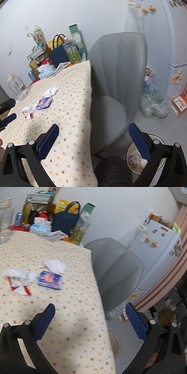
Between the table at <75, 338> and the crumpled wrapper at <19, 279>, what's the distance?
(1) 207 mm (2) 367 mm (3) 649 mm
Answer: 1
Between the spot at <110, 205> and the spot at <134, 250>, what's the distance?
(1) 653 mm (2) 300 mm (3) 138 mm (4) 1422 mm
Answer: 1
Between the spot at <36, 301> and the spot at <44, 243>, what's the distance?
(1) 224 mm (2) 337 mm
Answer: 2
